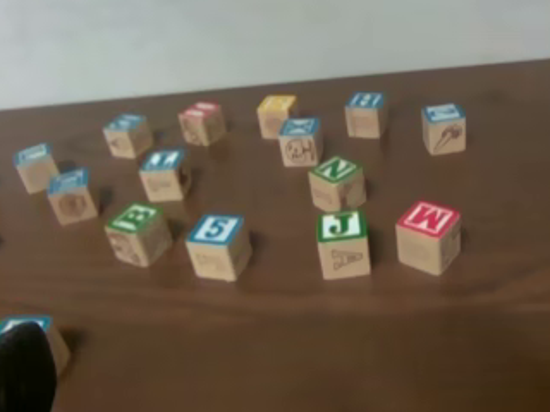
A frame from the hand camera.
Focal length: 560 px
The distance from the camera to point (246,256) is 14.9 inches.
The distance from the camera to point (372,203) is 16.2 inches.
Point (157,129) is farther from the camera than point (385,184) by 6.1 inches.
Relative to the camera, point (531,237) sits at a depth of 13.7 inches.
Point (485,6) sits 21.3 inches from the camera.
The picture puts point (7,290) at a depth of 16.1 inches.
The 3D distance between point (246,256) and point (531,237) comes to 7.4 inches.
